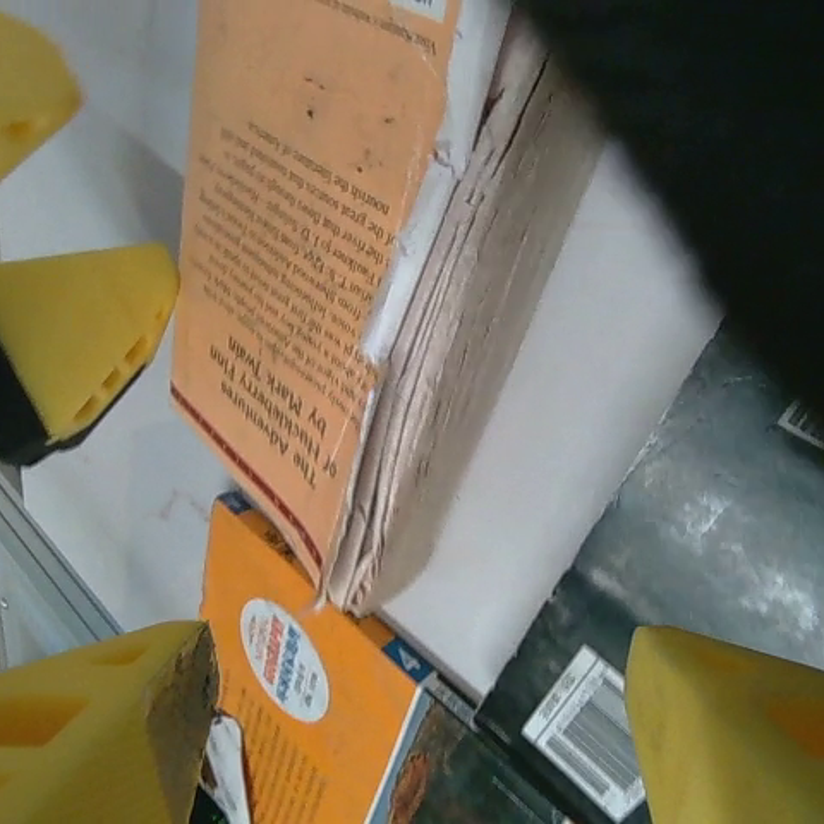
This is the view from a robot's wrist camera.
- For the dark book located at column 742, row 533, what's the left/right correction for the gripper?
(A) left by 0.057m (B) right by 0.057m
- B
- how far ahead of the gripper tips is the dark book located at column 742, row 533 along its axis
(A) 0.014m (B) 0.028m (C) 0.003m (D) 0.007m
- B
